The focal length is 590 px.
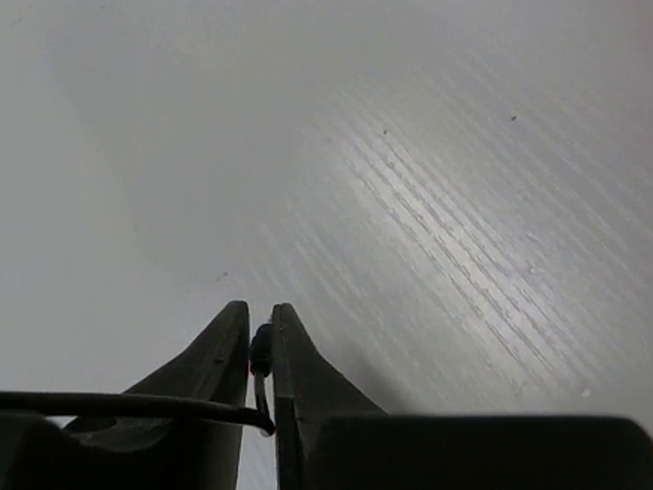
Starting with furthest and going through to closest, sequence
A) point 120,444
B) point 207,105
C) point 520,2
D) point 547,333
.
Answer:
point 207,105 → point 520,2 → point 547,333 → point 120,444

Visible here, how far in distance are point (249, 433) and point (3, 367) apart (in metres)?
0.116

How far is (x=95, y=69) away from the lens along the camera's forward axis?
9.83 inches

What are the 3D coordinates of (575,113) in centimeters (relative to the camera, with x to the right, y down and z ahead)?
(6.9, -3.7, 16.9)

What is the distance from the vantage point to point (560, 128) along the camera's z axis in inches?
6.66

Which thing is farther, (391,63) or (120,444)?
(391,63)

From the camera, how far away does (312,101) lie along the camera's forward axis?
20.3 cm

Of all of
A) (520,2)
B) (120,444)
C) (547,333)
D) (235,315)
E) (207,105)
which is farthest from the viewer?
(207,105)

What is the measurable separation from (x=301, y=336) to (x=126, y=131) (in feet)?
0.499

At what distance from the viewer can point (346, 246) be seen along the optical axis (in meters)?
0.185

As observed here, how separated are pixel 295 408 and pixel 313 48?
6.17 inches

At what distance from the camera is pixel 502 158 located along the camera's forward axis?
0.173m

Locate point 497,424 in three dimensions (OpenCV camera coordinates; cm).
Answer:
(1.0, 1.0, 3.5)

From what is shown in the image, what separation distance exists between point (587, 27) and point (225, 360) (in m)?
0.142

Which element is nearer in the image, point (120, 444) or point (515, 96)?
point (120, 444)

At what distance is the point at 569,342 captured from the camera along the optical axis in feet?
0.508

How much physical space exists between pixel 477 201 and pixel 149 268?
11.7cm

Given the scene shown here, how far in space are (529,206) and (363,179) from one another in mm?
50

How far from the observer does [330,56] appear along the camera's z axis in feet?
0.671

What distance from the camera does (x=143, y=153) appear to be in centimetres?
22.7

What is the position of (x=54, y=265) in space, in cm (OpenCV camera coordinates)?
(-11.0, 0.9, 23.0)

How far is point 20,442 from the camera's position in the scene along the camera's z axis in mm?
38

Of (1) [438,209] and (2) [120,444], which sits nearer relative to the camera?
(2) [120,444]
